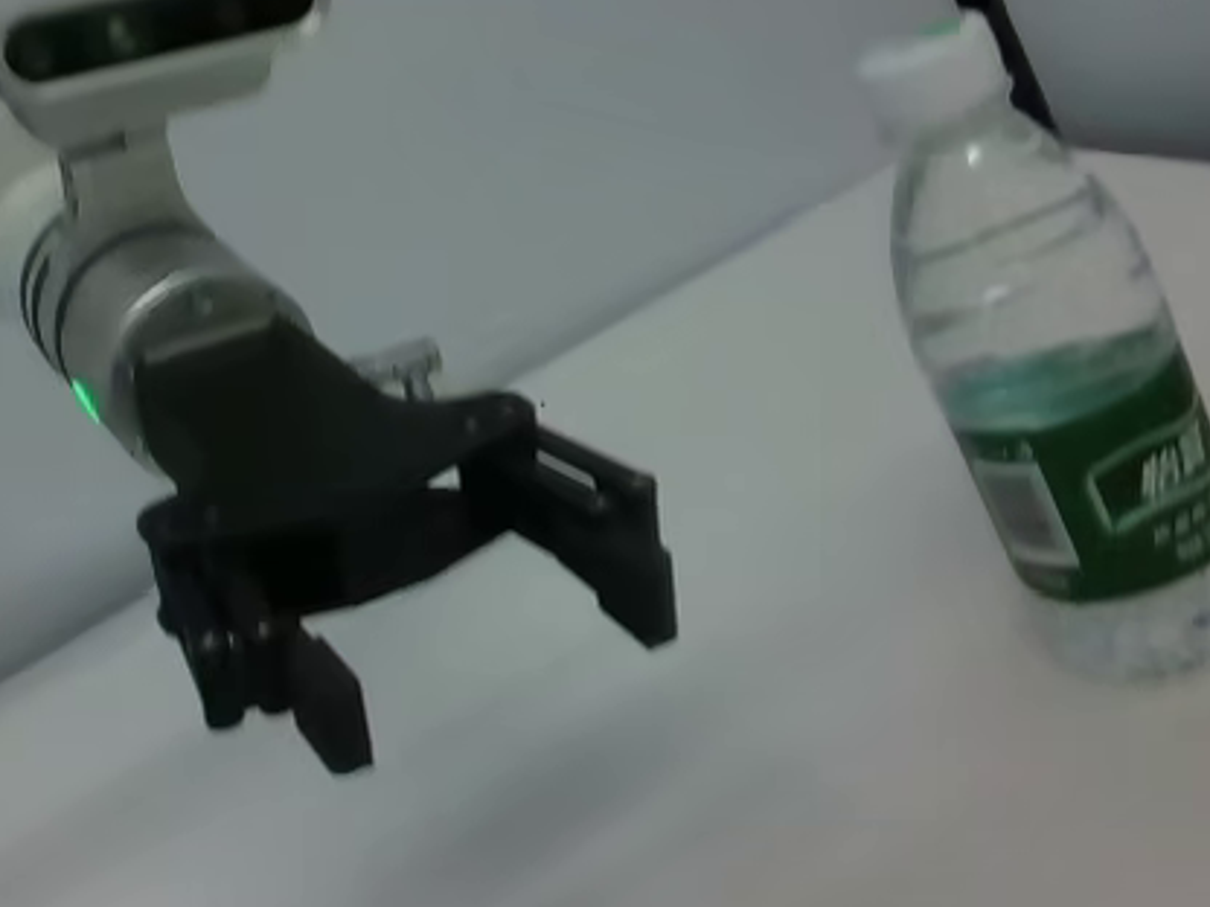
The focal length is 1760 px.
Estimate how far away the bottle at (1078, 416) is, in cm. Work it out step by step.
True size ~ 17.7 cm
Opposite edges: (916, 38), (1186, 669)
Size in the image = sqrt((1186 - 916)**2 + (669 - 38)**2) = 686 px
Distance = focal length * true size / size in the image = 1760 * 17.7 / 686 = 45.4 cm
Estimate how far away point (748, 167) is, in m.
0.914
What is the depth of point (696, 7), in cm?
88.8
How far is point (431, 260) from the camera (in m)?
0.883
